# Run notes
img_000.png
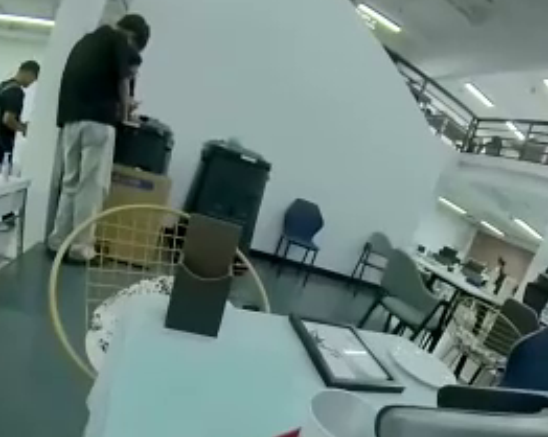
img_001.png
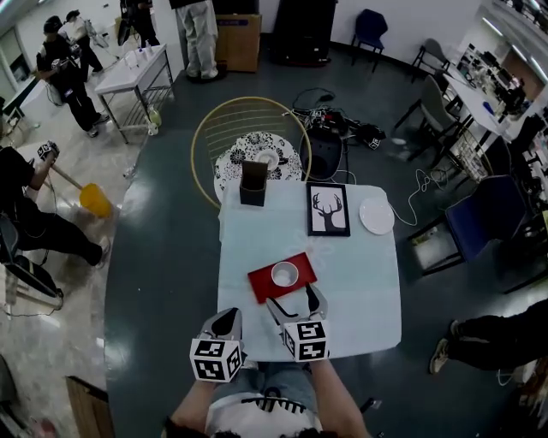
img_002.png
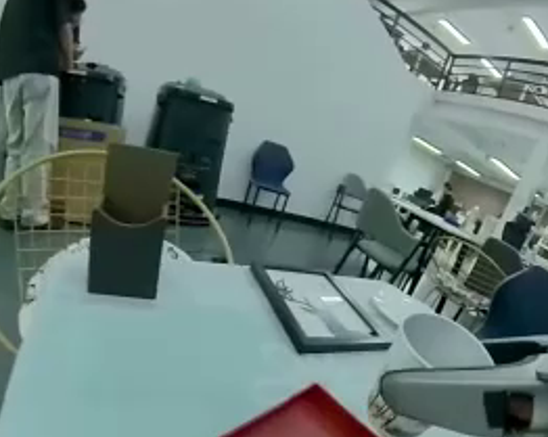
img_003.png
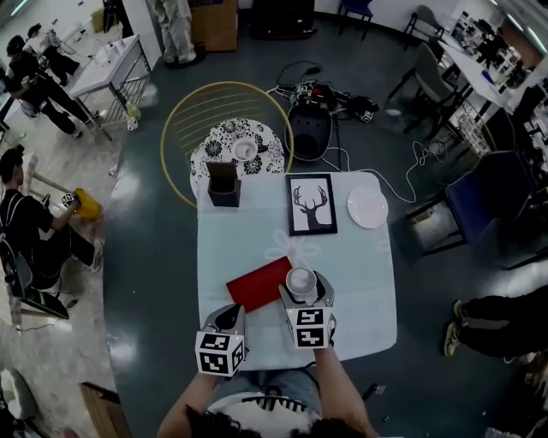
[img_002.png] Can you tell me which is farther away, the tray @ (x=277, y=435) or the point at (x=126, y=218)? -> Of the tray @ (x=277, y=435) and the point at (x=126, y=218), the more distant from the viewpoint is the point at (x=126, y=218).
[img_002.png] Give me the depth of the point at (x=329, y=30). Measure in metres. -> The camera is separated from the point at (x=329, y=30) by 3.2 metres.
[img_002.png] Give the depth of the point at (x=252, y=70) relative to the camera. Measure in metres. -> In camera coordinates, the point at (x=252, y=70) has a depth of 3.0 metres.
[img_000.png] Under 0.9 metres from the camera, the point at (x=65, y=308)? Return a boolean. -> False
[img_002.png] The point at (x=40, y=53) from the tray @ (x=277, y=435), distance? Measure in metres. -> Between the point at (x=40, y=53) and the tray @ (x=277, y=435), the distance is 2.2 metres.
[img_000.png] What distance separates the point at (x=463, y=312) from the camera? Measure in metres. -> The camera is separated from the point at (x=463, y=312) by 1.9 metres.
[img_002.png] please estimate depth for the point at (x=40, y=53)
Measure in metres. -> Looking through the camera, the point at (x=40, y=53) is about 1.5 metres away.
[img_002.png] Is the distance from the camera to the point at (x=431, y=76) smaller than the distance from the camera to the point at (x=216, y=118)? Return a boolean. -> False
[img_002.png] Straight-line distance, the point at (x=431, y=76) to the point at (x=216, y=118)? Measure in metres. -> distance from the point at (x=431, y=76) to the point at (x=216, y=118) is roughly 4.5 metres
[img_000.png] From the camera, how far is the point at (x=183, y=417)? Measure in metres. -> Relative to the camera, the point at (x=183, y=417) sits at a depth of 0.3 metres.
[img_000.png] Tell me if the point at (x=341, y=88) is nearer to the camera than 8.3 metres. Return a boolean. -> True
